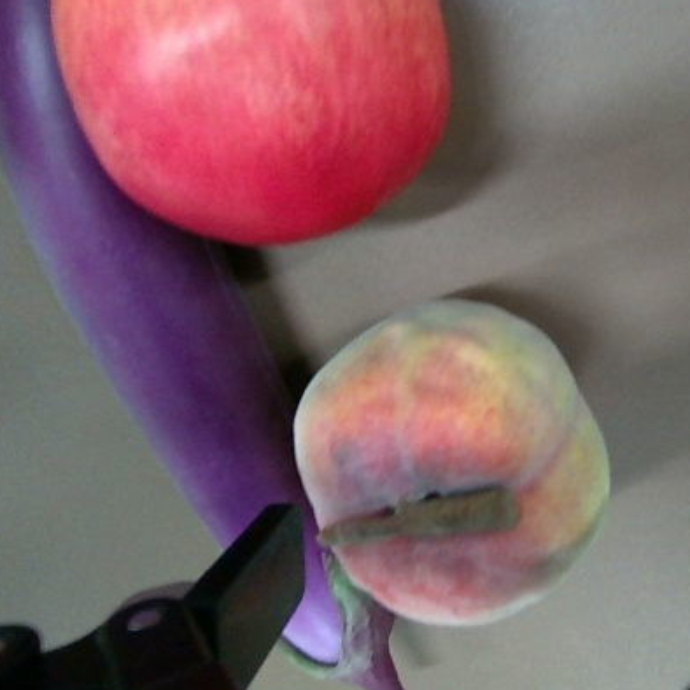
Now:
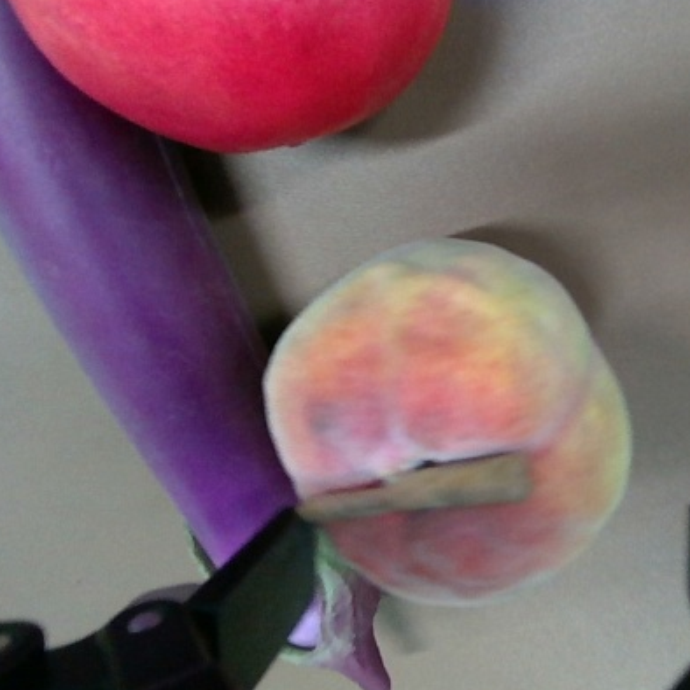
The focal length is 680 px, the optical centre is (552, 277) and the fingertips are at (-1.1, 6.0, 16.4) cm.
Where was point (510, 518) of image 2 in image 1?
[501, 545]
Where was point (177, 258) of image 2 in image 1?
[217, 328]
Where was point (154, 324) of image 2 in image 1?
[197, 386]
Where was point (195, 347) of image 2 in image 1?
[232, 403]
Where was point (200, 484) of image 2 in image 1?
[236, 521]
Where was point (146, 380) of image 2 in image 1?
[190, 434]
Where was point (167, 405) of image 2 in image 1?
[208, 454]
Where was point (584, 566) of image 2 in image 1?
[579, 586]
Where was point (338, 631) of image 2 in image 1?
[357, 649]
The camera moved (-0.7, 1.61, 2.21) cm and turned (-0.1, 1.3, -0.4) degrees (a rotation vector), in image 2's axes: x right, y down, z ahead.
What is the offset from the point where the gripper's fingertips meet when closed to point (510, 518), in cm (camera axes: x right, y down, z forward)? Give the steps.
In image 1: (501, 545)
Lens distortion: small
Corrected for the turn = (501, 545) rotated by (0.1, -1.3, 0.4) degrees = (484, 544)
Disparity in x = 484 - 510 = -26 px
Pixels from centre = 484 - 552 = -68 px
Depth = (focal length * move right - pixels from centre * move ahead) / disparity = (680 * (-0.7) - (-68) * 2.21) / (-26) = (-476 - (-150.28)) / (-26) = -325.72 / (-26) = 12.5 cm
Right of the camera = (x - centre x) * depth / focal length = (510 - 552) * 12.5 / 680 = -0.8 cm
Down from the camera = (y - centre y) * depth / focal length = (518 - 277) * 12.5 / 680 = 4.4 cm
Offset = (right, down, depth) - fingertips = (-0.8, 4.4, 12.5) - (-1.1, 6.0, 16.4) = (0.3, -1.6, -3.9) cm
Between the fingers? no
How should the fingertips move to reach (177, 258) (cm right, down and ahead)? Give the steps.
In image 1: (217, 328)
Lens distortion: small
Corrected for the turn = (217, 328) rotated by (0.1, -1.3, 0.4) degrees = (197, 325)
Disparity in y = 325 - 258 = 67 px
Pixels from centre = 325 - 277 = 48 px
Depth = (focal length * move down - pixels from centre * move ahead) / disparity = (680 * 1.61 - 48 * 2.21) / 67 = (1094.8 - 106.08) / 67 = 988.72 / 67 = 14.8 cm
Right of the camera = (x - centre x) * depth / focal length = (177 - 552) * 14.8 / 680 = -8.2 cm
Down from the camera = (y - centre y) * depth / focal length = (258 - 277) * 14.8 / 680 = -0.4 cm
Offset = (right, down, depth) - fingertips = (-8.2, -0.4, 14.8) - (-1.1, 6.0, 16.4) = (-7.1, -6.4, -1.6) cm
Between the fingers? no
